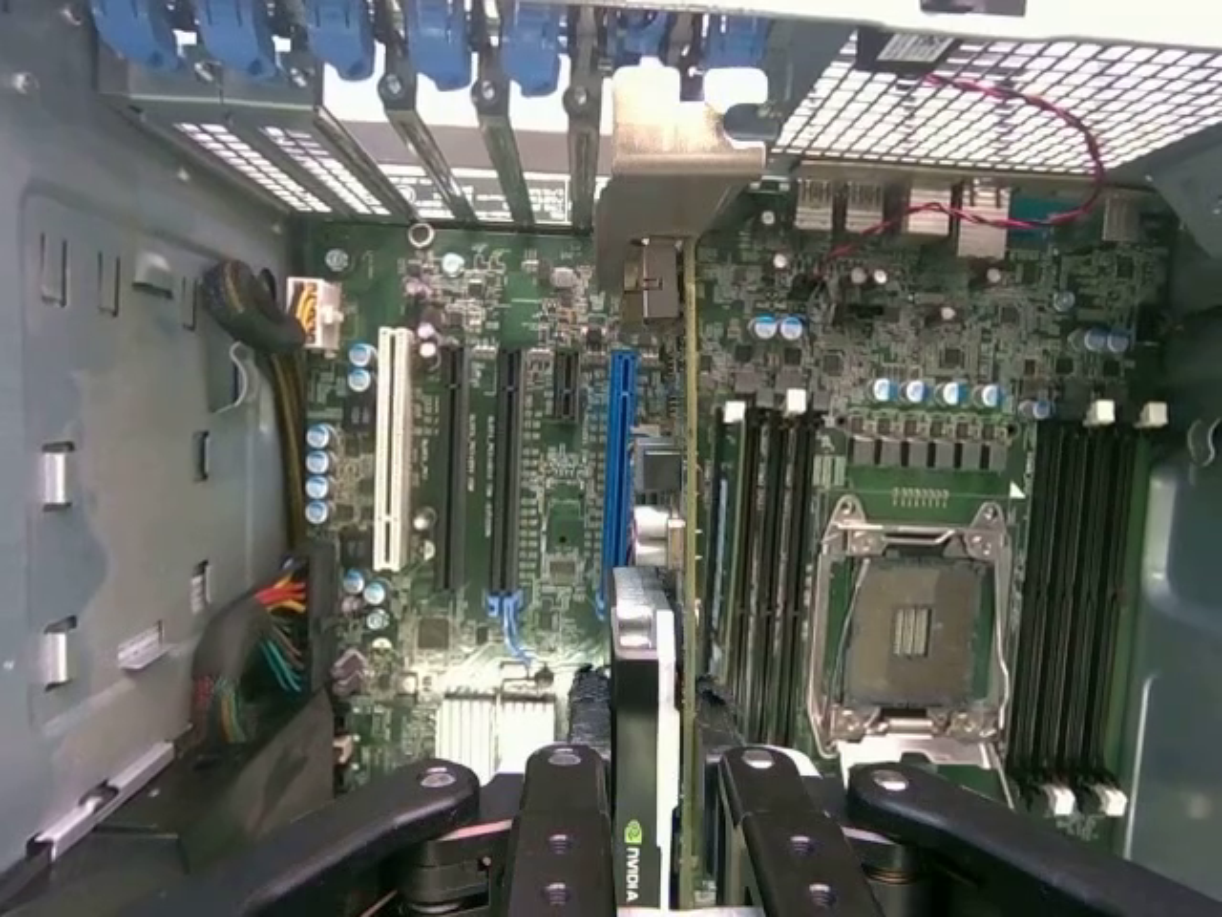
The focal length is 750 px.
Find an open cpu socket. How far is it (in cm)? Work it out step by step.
Position in the image: (913, 621)
Endpoints: (813, 630), (1004, 633)
Span in pixels = sqrt((1004 - 813)**2 + (633 - 630)**2) = 191 px
Physical span ~ 7.3 cm
Depth = focal length * physical span / span in pixels = 750 * 7.3 / 191 = 28.7 cm
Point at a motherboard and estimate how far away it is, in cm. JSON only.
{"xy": [554, 516], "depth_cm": 28.1}
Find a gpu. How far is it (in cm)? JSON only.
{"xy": [646, 667], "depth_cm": 13.2}
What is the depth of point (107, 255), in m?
0.171
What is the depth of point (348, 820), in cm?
8.7
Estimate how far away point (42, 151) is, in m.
0.149
